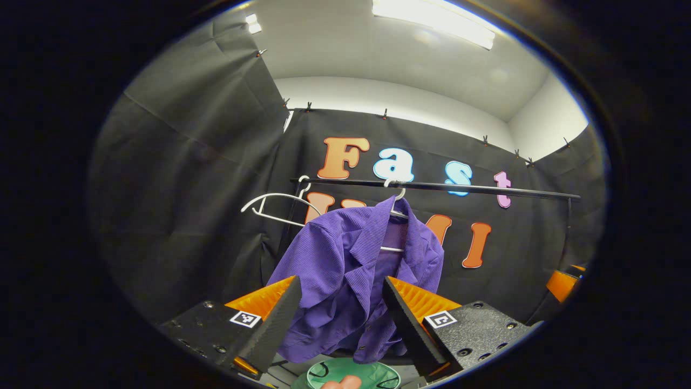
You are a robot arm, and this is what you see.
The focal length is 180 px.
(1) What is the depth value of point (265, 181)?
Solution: 969 millimeters.
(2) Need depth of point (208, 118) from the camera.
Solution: 433 millimeters.
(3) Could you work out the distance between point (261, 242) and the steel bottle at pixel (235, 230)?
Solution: Can't see any steel bottle.
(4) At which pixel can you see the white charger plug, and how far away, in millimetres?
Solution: No white charger plug visible.
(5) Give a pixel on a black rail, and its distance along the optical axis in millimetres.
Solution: (486, 189), 313 millimeters
